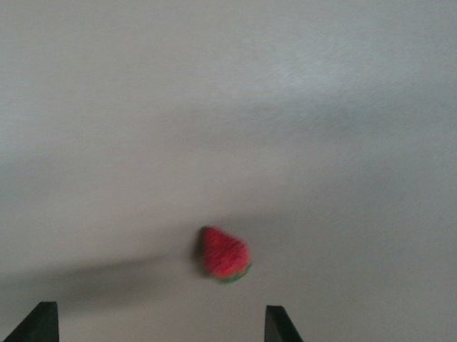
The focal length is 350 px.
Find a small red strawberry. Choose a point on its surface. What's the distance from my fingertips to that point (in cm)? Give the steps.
Where the fingertips would meet: pixel (162, 324), depth ≈ 16.4 cm
Small red strawberry: pixel (227, 255), depth ≈ 23.4 cm
Ahead = object depth - fingertip depth = 23.4 - 16.4 = 7.0 cm
Right of the fingertips ≈ 3.9 cm
Down from the fingertips ≈ -2.0 cm
Total distance = √(ahead² + right² + down²) = √(7.0² + 3.9² + (-2.0)²) = 8.3 cm
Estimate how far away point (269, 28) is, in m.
0.229
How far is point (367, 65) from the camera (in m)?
0.242
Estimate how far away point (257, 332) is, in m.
0.269
